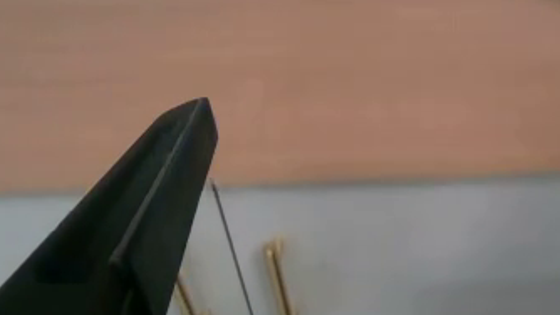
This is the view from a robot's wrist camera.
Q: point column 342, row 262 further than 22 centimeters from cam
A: yes
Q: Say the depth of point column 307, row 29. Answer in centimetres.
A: approx. 50.5 centimeters
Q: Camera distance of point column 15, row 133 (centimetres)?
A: approx. 43.0 centimeters
